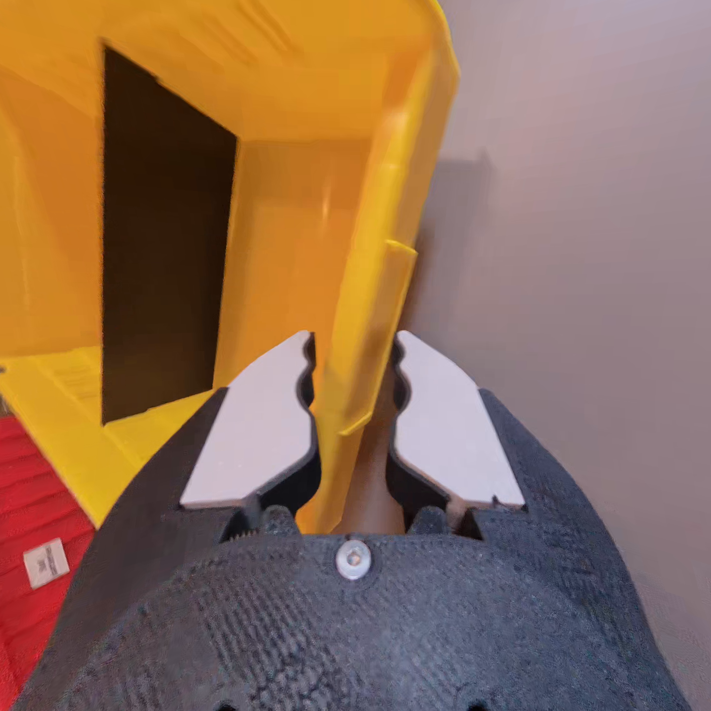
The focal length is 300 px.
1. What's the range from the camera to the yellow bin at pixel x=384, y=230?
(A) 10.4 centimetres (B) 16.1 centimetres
A
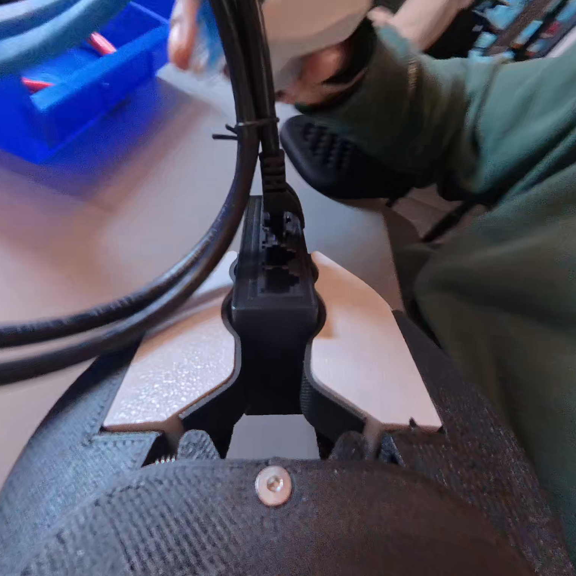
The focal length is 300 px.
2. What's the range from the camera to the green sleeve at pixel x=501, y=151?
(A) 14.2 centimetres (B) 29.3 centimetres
B
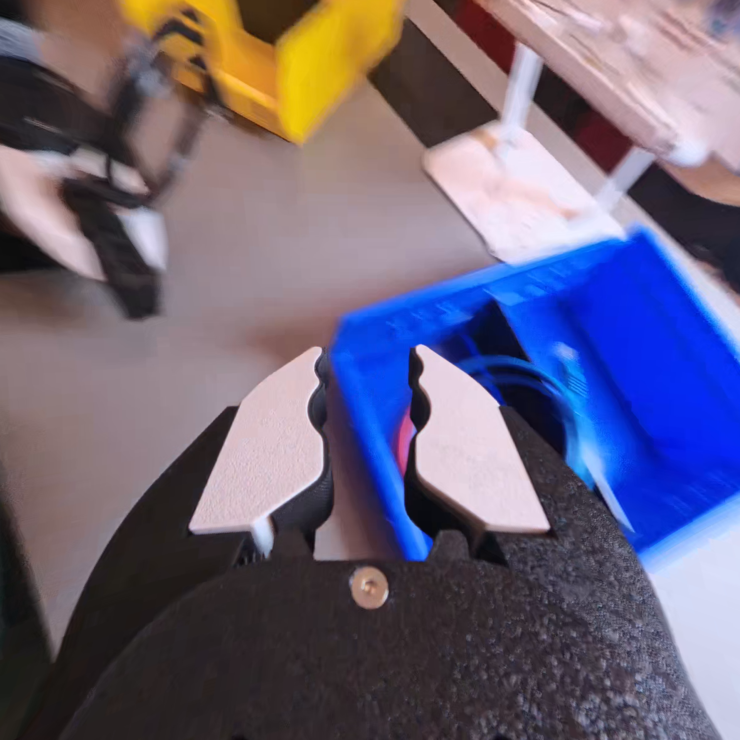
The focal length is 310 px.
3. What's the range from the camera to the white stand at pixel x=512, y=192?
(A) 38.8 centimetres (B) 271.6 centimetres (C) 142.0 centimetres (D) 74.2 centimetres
A
